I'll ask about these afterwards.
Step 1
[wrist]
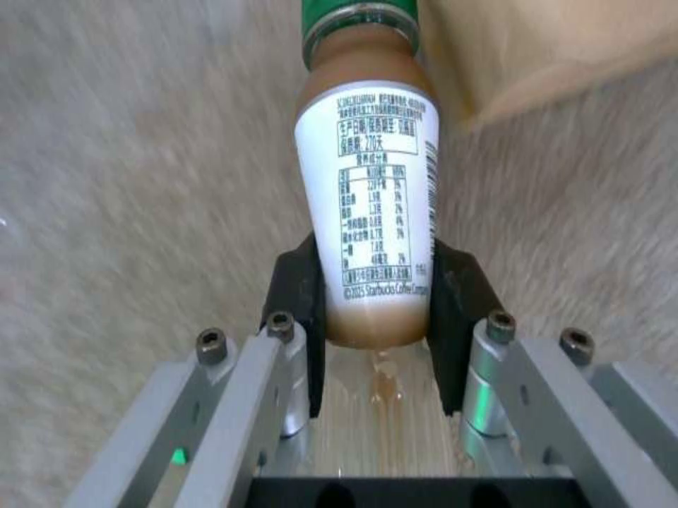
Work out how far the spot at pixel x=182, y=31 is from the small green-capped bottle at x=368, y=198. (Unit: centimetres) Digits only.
15.8
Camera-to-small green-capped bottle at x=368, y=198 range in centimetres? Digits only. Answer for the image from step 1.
10.1
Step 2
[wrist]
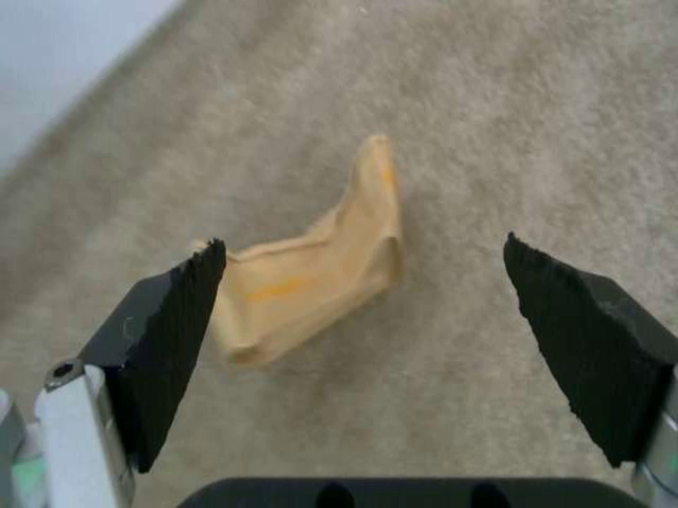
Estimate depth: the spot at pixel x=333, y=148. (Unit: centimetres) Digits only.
35.7
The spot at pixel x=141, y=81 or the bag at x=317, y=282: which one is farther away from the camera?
spot at pixel x=141, y=81
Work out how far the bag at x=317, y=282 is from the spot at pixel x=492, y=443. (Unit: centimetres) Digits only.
15.7
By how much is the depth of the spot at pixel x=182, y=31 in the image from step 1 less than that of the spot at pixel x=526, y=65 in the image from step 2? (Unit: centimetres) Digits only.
17.0
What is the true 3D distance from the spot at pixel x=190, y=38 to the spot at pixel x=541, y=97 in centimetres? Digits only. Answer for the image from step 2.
42.5
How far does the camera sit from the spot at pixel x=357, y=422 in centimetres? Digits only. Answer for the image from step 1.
16.6
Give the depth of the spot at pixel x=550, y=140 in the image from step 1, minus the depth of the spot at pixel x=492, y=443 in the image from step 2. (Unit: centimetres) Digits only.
-9.7
